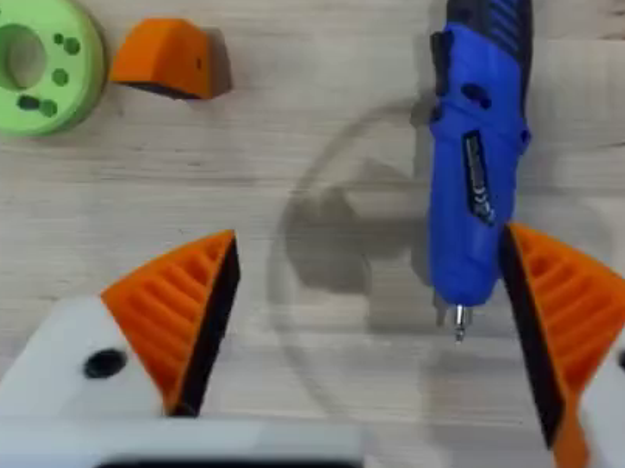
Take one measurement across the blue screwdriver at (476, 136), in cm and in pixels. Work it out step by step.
Real size ≈ 5.3 cm
Edge pixels: (431, 136), (527, 137)
Apparent size = √((527 − 431)² + (137 − 136)²) = 96 px
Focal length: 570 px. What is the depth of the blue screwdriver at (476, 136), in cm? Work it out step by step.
Depth = focal length × real size / apparent size = 570 × 5.3 / 96 = 31.5 cm
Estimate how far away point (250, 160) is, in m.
0.35
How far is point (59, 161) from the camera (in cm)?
35.7
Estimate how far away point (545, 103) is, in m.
0.34
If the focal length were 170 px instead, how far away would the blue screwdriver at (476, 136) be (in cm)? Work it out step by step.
Depth = focal length × real size / apparent size = 170 × 5.3 / 96 = 9.4 cm
